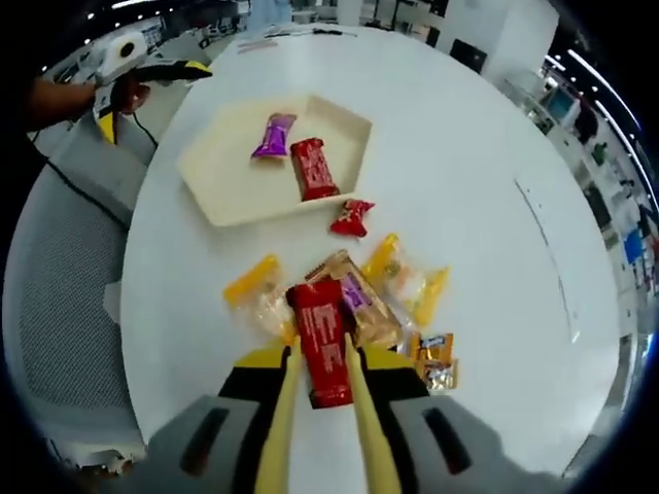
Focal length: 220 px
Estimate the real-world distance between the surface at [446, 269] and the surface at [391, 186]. 10.1 centimetres
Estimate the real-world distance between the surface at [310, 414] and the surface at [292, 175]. 21.5 centimetres
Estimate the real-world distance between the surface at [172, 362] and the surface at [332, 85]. 46.4 centimetres
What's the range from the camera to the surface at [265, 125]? 24.1 centimetres
